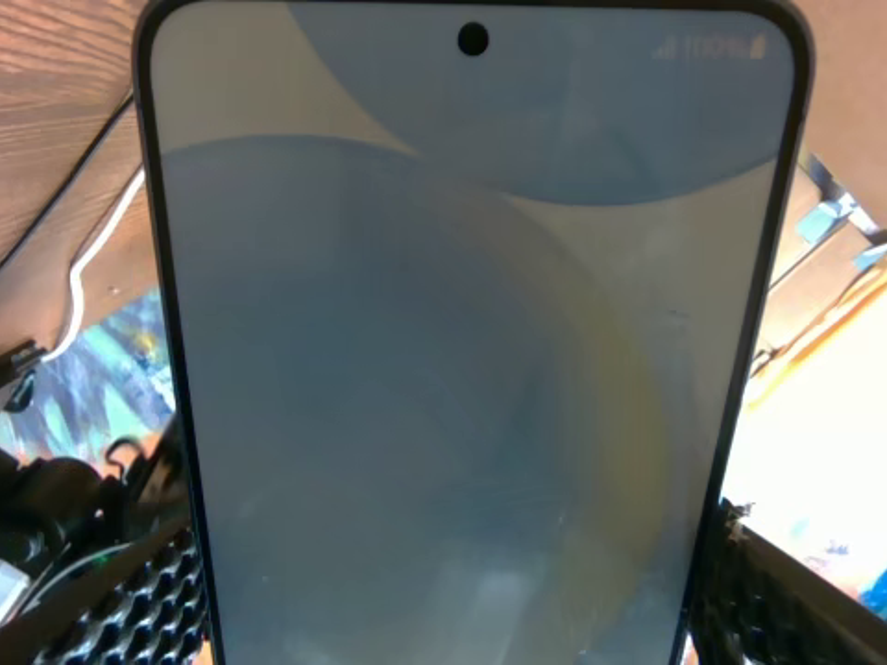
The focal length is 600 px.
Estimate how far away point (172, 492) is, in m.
0.397
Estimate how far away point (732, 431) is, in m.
0.082
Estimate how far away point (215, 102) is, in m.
0.069
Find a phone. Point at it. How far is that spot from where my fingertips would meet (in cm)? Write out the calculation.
Where the fingertips would meet: at (420, 546), depth: about 9.5 cm
Phone: at (468, 183), depth: about 7.2 cm
Forward = object depth - fingertip depth = 7.2 - 9.5 = -2.3 cm
Right of the fingertips: about 0.6 cm
Down from the fingertips: about -5.2 cm
Total distance = sqrt(forward^2 + right^2 + down^2) = sqrt((-2.3)^2 + 0.6^2 + (-5.2)^2) = 5.7 cm
